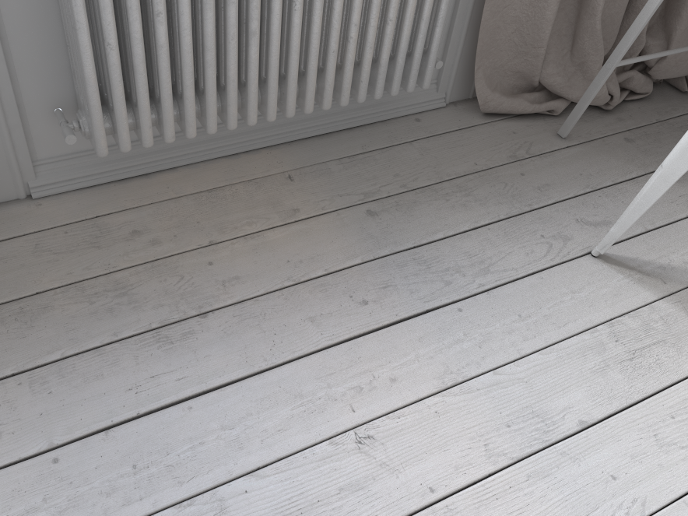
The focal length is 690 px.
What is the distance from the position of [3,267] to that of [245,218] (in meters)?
0.50

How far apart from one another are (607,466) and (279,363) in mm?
605

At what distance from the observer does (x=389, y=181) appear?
1695mm

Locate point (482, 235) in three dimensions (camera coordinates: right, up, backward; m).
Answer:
(0.32, 0.05, -1.59)

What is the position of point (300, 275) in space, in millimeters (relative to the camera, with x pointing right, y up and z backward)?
(-92, -37, -1435)

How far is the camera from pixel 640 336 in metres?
1.43

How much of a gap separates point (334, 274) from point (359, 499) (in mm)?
497

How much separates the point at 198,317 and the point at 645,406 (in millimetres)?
861

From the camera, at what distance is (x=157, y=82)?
140 cm

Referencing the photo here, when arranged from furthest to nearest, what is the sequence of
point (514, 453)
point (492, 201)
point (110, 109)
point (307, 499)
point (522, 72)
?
point (522, 72), point (492, 201), point (110, 109), point (514, 453), point (307, 499)

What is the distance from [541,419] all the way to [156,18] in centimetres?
102

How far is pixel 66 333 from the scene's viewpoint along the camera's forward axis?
1.26 meters

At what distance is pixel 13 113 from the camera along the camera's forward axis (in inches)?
54.1

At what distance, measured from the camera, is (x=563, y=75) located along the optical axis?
193 cm

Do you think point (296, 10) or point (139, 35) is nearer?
point (139, 35)

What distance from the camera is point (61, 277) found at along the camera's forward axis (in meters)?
1.36

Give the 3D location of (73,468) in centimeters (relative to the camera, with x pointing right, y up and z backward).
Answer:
(-43, -33, -108)

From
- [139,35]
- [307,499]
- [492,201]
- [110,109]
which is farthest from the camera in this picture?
[492,201]

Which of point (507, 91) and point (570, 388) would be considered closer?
point (570, 388)

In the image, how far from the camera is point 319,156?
174 centimetres

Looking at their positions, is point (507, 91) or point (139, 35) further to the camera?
point (507, 91)

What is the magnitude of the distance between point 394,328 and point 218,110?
62cm

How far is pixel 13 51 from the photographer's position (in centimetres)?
131
